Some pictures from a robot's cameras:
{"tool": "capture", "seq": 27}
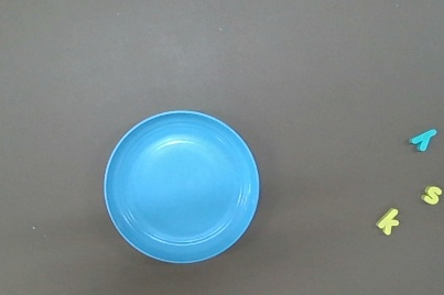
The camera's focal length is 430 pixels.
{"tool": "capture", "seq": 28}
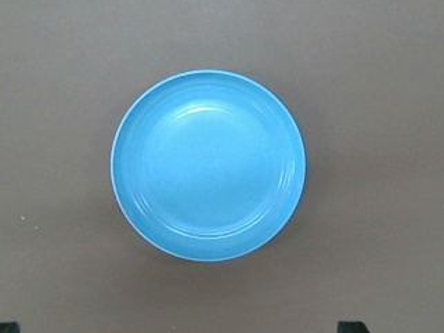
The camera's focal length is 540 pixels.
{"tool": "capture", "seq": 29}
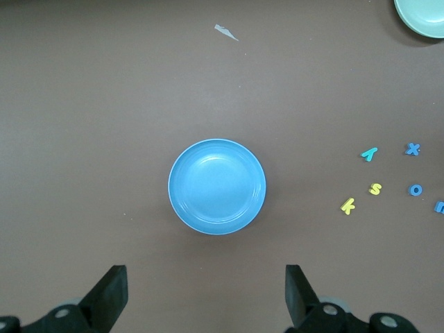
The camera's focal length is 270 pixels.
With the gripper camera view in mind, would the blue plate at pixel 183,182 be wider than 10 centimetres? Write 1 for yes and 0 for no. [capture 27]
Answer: 1
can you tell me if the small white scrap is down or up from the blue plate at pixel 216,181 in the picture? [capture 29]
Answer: up
